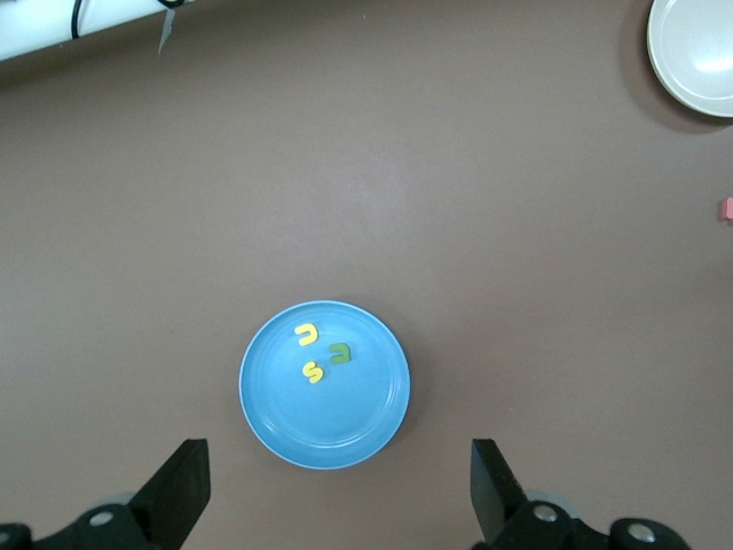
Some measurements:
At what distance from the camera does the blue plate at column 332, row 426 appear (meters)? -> 0.529
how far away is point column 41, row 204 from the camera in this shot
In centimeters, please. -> 52.5
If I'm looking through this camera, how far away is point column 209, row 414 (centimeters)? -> 53.5
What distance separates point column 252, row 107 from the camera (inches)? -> 20.7
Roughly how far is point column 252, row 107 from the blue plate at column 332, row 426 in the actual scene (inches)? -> 15.4
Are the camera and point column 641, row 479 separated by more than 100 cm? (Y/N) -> N
